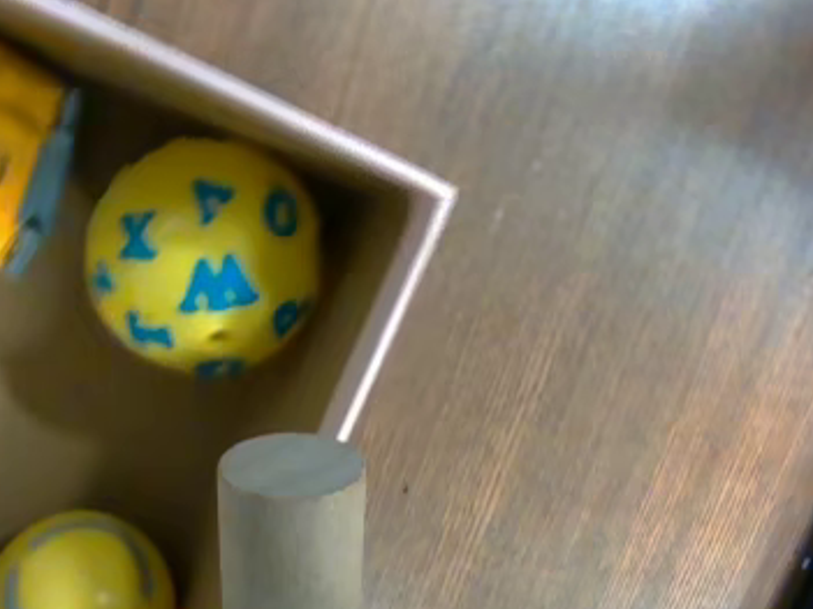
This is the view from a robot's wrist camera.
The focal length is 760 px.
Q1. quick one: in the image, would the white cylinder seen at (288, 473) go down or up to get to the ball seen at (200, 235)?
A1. up

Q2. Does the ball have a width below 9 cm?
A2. yes

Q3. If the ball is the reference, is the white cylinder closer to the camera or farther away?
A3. closer

